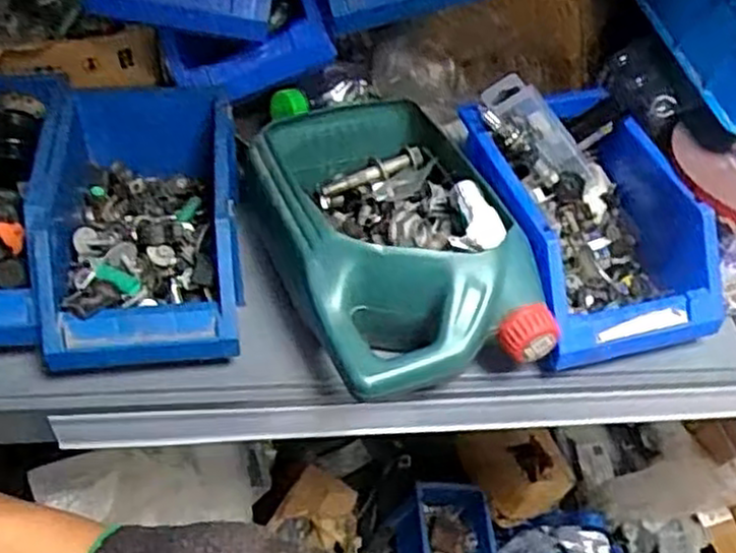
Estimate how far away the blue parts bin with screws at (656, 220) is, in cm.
69.5
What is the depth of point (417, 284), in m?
0.606
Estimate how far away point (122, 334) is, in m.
0.630
